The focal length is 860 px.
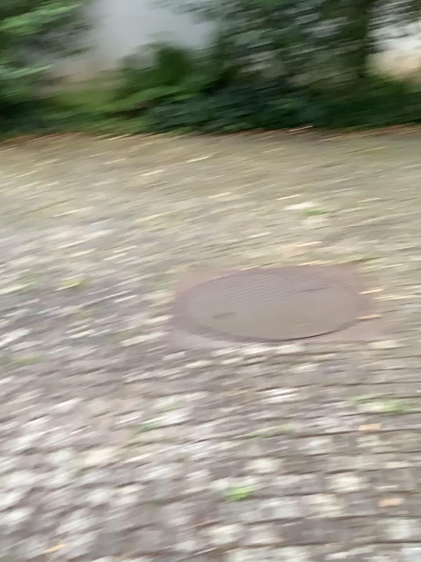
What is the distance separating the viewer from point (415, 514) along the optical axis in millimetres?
2335

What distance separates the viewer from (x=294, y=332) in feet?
11.4

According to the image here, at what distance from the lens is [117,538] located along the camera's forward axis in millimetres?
2330

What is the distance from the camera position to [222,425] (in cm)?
282

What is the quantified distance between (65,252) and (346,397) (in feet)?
6.99

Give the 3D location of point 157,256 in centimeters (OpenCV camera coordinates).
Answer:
(-27, -13, 446)

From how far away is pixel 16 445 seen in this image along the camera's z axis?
9.17ft

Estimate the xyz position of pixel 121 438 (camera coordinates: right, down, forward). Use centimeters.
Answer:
(-28, 50, 280)

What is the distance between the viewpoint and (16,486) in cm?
259

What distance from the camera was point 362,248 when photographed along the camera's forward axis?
4405 millimetres

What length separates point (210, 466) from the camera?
2.62 m

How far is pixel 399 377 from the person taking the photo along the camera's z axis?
3.06 m

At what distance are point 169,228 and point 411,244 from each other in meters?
1.37

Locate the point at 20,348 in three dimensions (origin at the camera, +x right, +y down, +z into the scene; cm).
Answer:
(-75, 27, 349)
